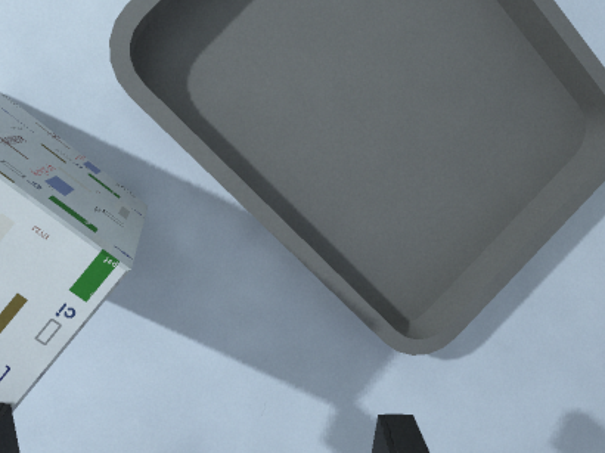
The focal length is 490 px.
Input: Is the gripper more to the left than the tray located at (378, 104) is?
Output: yes
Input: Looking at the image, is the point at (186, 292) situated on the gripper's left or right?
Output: With the gripper as reference, the point at (186, 292) sits to the left.
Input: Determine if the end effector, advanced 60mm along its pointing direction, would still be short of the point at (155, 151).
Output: yes
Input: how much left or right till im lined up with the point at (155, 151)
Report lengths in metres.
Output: The side-to-side move that centers the gripper on the point at (155, 151) is 0.025m to the left.
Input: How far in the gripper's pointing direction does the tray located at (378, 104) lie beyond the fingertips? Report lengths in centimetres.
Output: Along the tool axis, the tray located at (378, 104) sits beyond the tool tip by 11.8cm.
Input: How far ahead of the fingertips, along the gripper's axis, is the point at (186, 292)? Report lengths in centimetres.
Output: Along where the gripper points, the separation between its tips and the point at (186, 292) is 9.0cm.
